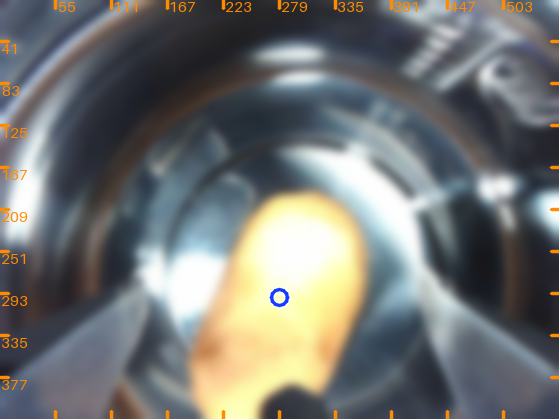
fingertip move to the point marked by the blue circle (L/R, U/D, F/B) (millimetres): left: 2; down: 1; back: 6
